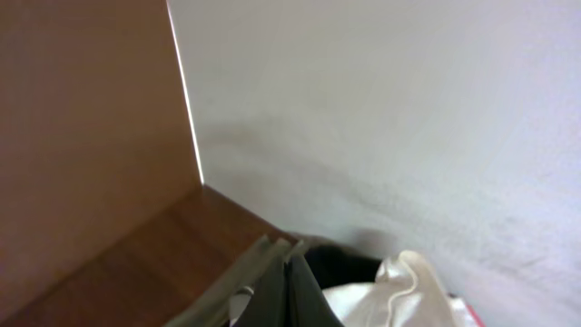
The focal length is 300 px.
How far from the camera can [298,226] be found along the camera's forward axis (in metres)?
0.416

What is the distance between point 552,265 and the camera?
0.777 ft

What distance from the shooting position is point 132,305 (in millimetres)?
344

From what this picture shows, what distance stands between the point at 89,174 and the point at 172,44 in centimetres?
19.8

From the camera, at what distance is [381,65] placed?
245mm

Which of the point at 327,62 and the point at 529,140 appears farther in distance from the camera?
the point at 327,62

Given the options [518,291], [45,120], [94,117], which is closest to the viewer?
[518,291]

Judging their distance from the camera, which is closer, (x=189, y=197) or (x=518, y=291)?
(x=518, y=291)

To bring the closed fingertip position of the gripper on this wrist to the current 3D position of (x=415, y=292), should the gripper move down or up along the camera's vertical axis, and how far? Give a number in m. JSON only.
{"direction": "down", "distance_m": 0.067}

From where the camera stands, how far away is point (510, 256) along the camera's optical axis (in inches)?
9.98

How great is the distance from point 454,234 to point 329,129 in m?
0.157

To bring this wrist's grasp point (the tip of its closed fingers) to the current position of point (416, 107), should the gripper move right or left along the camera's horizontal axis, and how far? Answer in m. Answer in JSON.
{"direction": "right", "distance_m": 0.104}

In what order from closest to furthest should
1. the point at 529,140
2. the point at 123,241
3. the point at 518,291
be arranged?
the point at 529,140, the point at 518,291, the point at 123,241

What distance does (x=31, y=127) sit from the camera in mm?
298

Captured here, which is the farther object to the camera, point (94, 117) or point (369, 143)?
point (94, 117)

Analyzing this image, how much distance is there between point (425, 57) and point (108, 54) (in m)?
0.334

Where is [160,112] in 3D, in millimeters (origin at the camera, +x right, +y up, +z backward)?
(-186, 74, -415)

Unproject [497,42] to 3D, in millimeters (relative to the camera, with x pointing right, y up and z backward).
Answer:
(137, 81, -194)

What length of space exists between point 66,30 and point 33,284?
0.961ft

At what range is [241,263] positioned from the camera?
1.218 feet

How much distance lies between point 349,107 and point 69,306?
389mm

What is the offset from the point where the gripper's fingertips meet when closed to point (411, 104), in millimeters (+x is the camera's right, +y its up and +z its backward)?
(101, 83, -150)

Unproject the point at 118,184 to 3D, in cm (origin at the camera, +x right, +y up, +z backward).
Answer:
(-23.5, -2.8, -39.7)

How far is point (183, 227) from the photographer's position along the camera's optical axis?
0.440 metres

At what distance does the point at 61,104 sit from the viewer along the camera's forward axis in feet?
1.026

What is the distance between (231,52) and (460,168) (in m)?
0.266

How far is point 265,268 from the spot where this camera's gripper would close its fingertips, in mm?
270
